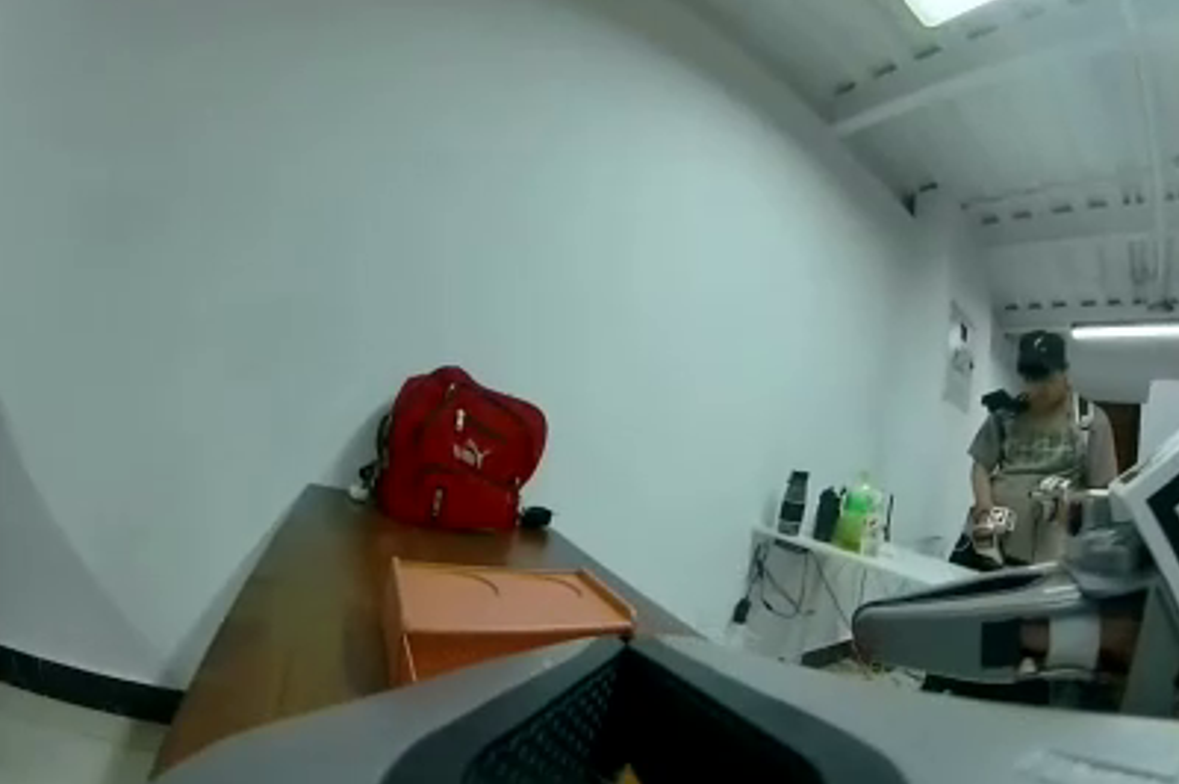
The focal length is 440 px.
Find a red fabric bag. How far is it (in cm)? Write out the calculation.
Location: (461, 446)
Opposite edges: (385, 428), (525, 480)
Size in the image = sqrt((525 - 385)**2 + (480 - 428)**2) = 149 px
Physical size ~ 32.9 cm
Distance = focal length * physical size / size in the image = 440 * 32.9 / 149 = 97.2 cm
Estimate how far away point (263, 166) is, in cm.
78.9
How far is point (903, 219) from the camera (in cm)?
216.4
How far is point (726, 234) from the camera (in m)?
1.476
